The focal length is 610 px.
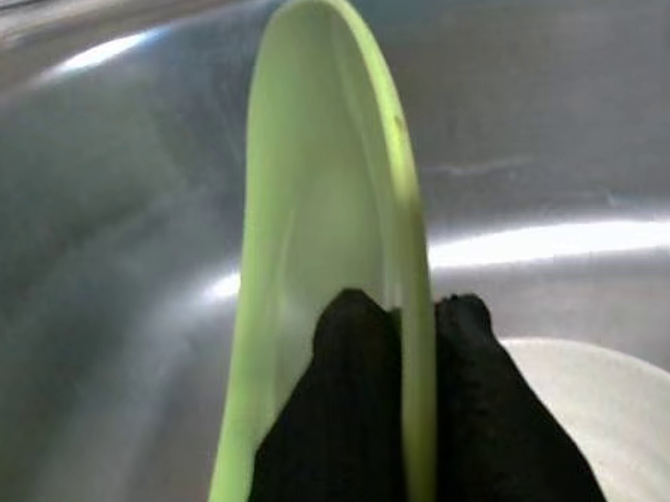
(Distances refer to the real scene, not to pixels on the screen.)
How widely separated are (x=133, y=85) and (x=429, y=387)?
10.85 inches

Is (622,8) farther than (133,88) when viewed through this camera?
No

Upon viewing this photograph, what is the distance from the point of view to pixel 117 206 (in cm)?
32.4

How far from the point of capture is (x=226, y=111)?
1.016 ft

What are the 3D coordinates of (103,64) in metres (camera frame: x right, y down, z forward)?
(-0.112, -0.090, 0.297)

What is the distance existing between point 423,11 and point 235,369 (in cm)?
18.0

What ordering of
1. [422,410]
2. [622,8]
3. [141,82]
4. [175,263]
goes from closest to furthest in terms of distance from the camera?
1. [422,410]
2. [622,8]
3. [141,82]
4. [175,263]

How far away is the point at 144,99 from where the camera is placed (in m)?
0.30

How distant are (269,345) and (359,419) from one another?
147 mm

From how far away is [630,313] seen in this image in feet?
0.99

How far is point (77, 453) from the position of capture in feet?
1.00

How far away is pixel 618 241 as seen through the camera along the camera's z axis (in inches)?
12.61

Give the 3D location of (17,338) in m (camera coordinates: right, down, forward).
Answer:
(-0.155, 0.043, 0.294)

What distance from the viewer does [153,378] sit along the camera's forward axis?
0.34m

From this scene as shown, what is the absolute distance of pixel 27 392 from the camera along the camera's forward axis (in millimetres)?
295

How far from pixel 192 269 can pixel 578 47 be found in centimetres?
23.6
